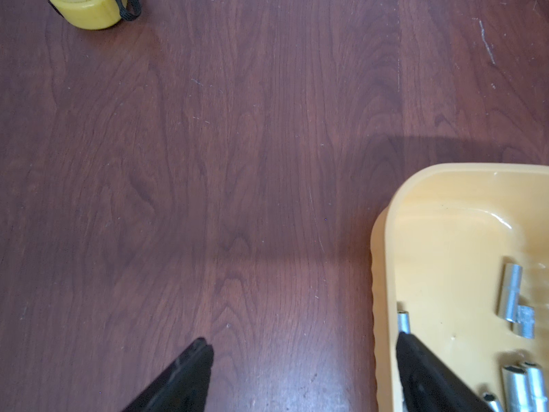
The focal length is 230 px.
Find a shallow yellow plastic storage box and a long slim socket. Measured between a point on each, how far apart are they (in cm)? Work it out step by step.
Shallow yellow plastic storage box: pixel (468, 218), depth ≈ 21.9 cm
Long slim socket: pixel (507, 309), depth ≈ 20.2 cm
Offset across the image ≈ 7.8 cm
Depth offset = 21.9 - 20.2 = 1.7 cm
Straight-line distance = √(offset across the image² + depth offset²) = √(7.8² + 1.7²) = 8.0 cm
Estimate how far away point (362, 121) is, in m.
0.233
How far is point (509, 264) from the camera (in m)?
0.211
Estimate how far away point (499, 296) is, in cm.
21.0
